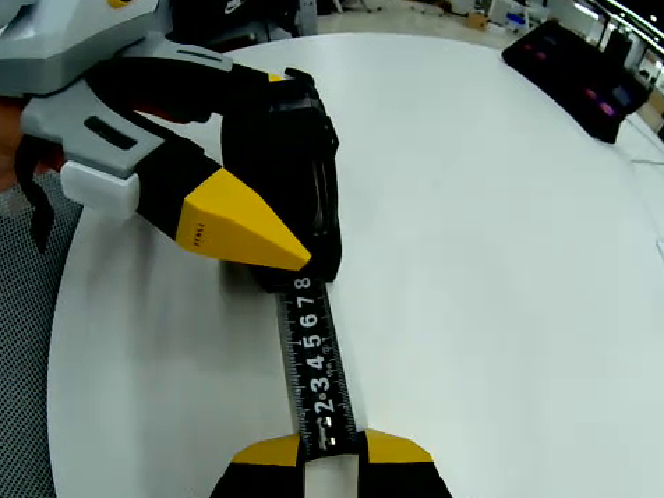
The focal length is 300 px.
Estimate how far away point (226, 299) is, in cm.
15.8
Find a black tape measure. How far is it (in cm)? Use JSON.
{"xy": [315, 374], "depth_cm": 11.6}
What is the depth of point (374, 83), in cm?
24.3
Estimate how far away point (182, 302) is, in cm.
15.8
